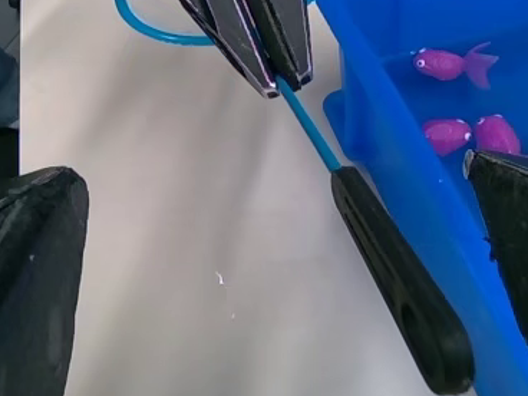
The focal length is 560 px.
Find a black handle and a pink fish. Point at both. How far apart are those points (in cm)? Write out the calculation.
Black handle: at (434, 333), depth ≈ 6.6 cm
Pink fish: at (444, 66), depth ≈ 26.7 cm
Offset across the image ≈ 9.3 cm
Depth offset = 26.7 - 6.6 = 20.1 cm
Total distance = √(offset across the image² + depth offset²) = √(9.3² + 20.1²) = 22.1 cm
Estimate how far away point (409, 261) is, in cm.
7.5
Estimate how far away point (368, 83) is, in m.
0.219
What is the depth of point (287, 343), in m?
0.234
